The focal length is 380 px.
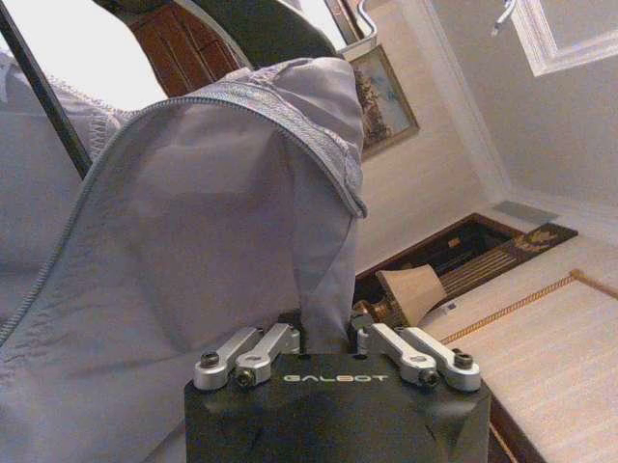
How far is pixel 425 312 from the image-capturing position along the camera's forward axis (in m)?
2.32

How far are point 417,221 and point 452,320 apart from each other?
59.60 inches

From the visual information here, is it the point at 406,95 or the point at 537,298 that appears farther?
the point at 406,95

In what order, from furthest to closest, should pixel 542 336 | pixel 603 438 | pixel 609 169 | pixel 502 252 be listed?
pixel 502 252, pixel 609 169, pixel 542 336, pixel 603 438

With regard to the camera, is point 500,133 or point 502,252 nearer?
point 502,252

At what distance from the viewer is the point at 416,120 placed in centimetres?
345.3

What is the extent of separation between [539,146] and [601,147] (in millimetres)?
604

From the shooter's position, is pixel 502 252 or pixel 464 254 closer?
pixel 502 252

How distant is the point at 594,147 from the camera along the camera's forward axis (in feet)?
7.49

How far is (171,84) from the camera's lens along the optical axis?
9.382 ft

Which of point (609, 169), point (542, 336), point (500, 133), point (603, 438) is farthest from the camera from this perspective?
point (500, 133)

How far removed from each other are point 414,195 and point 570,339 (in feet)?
6.78

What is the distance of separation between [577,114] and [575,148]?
262 mm

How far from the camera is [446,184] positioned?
11.838ft

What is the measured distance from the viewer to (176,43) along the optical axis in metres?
2.80

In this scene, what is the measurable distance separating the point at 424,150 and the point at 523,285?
5.459ft

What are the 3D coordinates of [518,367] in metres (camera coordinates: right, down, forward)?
(1.014, 0.631, 1.774)

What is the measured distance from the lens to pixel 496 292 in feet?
7.75

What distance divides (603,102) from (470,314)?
1386 mm

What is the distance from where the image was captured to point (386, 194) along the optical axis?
3622 mm

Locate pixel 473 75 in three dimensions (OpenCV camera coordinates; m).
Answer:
(1.436, -1.348, 3.178)

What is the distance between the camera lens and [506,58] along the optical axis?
264.0cm

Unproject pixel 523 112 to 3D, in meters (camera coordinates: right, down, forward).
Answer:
(1.626, -0.905, 2.772)
